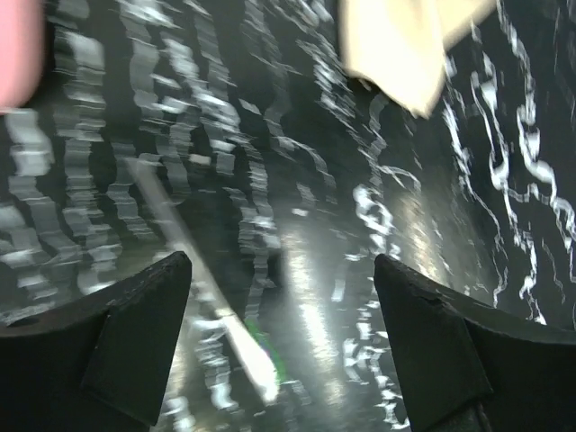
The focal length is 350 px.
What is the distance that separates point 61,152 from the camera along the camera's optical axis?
259 mm

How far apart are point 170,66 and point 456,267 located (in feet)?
0.951

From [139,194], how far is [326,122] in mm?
159

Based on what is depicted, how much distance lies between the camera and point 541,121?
324mm

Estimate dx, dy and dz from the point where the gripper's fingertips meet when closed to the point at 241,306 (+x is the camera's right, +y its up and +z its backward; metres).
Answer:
(-0.035, -0.048, -0.123)

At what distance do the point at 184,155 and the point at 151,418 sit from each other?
20.2cm

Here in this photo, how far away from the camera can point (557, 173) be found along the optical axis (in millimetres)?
323

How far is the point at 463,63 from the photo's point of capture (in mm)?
315

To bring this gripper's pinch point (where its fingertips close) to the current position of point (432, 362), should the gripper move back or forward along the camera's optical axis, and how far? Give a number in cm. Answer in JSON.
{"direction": "back", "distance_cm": 5.3}

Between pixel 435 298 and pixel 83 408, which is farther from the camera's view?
pixel 435 298

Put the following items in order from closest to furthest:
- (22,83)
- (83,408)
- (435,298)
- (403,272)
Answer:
(83,408)
(435,298)
(403,272)
(22,83)

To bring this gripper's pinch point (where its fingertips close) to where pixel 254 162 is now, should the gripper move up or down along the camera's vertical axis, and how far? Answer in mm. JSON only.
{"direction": "up", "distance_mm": 65}

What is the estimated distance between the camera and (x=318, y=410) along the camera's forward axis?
27.6cm

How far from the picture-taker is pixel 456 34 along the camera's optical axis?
12.41 inches

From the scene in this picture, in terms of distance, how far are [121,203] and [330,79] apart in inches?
7.71

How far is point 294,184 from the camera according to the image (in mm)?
284

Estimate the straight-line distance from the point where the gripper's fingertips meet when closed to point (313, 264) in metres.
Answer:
0.136

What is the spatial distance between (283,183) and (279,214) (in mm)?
26

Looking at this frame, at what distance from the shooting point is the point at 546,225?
0.318 meters

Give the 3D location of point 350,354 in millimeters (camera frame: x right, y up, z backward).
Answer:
(49, -109, -283)

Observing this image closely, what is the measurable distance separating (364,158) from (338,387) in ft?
0.615

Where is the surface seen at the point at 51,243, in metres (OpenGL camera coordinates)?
(-0.174, -0.018, -0.254)

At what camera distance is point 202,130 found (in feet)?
0.905

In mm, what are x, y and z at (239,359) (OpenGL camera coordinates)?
(-38, -108, -269)

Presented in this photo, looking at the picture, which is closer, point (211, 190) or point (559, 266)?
point (211, 190)

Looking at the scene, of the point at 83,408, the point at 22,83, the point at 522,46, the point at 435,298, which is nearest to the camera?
the point at 83,408

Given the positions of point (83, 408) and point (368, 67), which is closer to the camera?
point (83, 408)
